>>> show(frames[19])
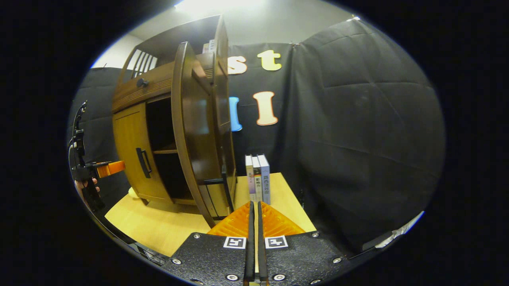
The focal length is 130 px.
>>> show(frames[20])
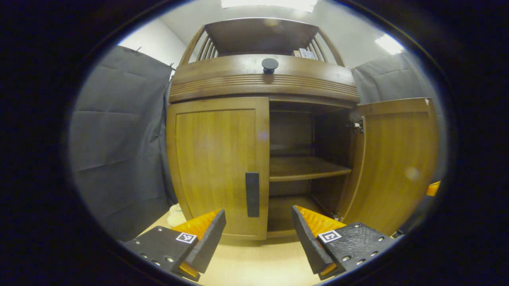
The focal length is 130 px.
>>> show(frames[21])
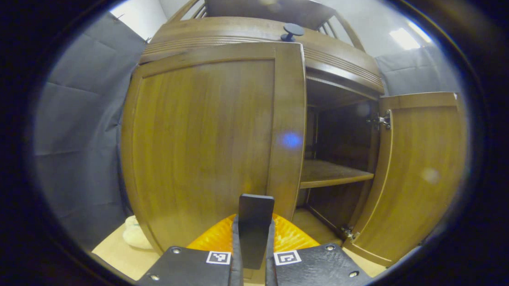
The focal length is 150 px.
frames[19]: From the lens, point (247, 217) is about 98 mm away.
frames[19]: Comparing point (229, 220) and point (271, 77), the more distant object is point (271, 77).
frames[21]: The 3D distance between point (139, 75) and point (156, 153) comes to 127 mm.
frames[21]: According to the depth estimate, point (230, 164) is 145 mm from the camera.
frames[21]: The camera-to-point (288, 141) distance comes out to 139 mm.
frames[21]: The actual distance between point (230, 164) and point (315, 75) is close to 213 mm.
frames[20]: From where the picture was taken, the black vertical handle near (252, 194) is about 287 mm away.
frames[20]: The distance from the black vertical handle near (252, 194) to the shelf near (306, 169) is 207 mm.
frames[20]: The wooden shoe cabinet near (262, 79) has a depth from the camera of 296 mm.
